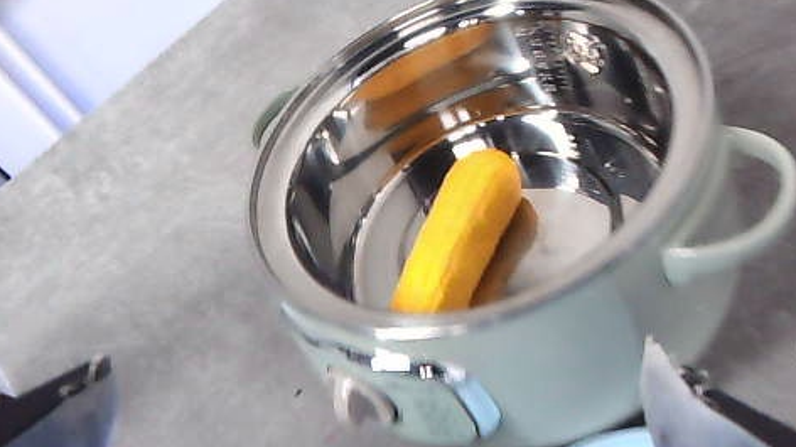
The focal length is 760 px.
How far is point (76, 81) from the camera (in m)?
1.424
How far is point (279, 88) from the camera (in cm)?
72.1
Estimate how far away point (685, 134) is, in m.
0.323
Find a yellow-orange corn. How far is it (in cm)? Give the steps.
Pixel: (461, 233)
Endpoints: (425, 219), (494, 254)
Apparent size = √((494 - 425)² + (254 - 219)²) = 77 px
Physical size ≈ 4.4 cm
Depth = focal length · physical size / apparent size = 760 · 4.4 / 77 = 43.4 cm
